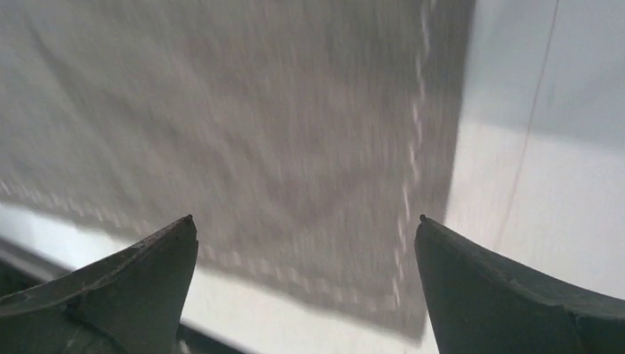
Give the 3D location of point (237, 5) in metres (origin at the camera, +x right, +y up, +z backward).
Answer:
(-0.043, 0.098, -0.221)

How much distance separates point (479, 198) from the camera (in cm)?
19.9

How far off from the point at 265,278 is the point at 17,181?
28.1 cm

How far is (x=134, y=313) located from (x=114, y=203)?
0.841 feet

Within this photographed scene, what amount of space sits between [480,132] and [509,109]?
1.6 centimetres

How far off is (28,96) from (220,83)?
203mm

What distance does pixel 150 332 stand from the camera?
0.104 m

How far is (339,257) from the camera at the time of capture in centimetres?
24.4

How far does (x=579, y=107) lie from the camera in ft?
0.556

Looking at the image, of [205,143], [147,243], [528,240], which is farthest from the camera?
[205,143]

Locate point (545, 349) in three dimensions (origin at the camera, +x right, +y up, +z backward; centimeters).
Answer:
(4.1, -3.1, -6.8)

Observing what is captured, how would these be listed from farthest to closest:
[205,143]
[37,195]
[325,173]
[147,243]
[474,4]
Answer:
[37,195] > [205,143] > [325,173] > [474,4] > [147,243]

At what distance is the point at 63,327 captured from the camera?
0.219 feet

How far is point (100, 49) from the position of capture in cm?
27.4

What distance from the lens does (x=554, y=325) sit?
0.065m

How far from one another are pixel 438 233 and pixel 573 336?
0.063m

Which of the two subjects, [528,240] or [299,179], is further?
[299,179]

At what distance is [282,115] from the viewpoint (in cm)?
23.1

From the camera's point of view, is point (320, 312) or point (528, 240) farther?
point (320, 312)

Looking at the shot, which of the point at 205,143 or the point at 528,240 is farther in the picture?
the point at 205,143

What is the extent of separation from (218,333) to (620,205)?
0.284m

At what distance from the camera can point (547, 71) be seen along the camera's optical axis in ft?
0.559

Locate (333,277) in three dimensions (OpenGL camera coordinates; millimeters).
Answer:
(13, -66, -251)
